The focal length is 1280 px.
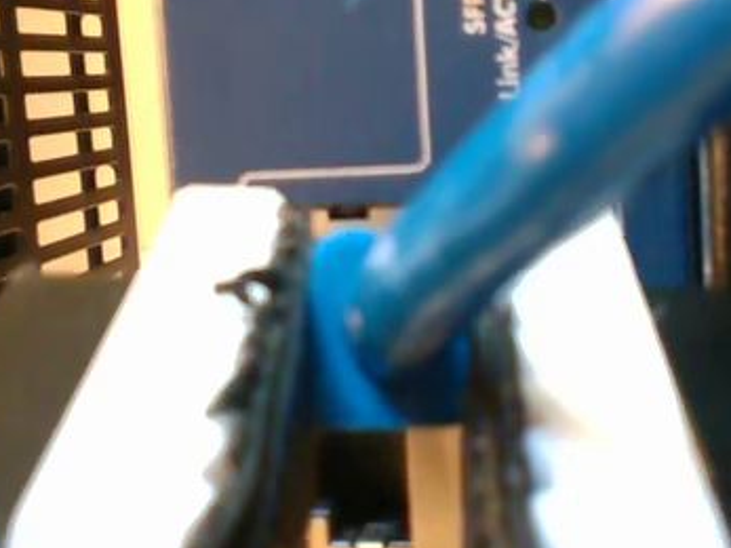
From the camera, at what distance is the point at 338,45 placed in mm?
106

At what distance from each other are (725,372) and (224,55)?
0.051 metres

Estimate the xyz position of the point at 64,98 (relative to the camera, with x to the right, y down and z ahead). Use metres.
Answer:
(-0.110, -0.065, 0.476)

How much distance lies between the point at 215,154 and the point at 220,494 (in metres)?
0.045

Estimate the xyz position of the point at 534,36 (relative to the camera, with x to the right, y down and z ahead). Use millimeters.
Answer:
(14, -19, 103)

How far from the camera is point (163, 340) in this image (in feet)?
0.275

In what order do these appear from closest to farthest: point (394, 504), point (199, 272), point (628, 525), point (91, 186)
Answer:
point (628, 525), point (199, 272), point (394, 504), point (91, 186)

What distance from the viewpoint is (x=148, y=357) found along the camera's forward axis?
0.082 metres

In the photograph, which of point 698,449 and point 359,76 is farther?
point 359,76

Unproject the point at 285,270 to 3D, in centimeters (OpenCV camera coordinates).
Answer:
(-0.6, 0.0, 9.2)

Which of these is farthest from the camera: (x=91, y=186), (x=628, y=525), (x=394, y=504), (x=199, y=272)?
(x=91, y=186)

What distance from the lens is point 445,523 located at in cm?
10.8

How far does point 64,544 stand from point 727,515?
0.111 ft

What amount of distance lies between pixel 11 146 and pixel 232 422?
0.365 metres

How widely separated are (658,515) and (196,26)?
61mm

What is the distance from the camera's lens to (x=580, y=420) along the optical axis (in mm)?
74

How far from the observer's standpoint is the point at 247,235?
0.097m

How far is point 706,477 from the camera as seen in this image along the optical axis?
69 mm

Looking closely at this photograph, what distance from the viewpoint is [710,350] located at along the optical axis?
81mm

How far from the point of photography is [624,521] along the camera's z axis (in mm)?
66
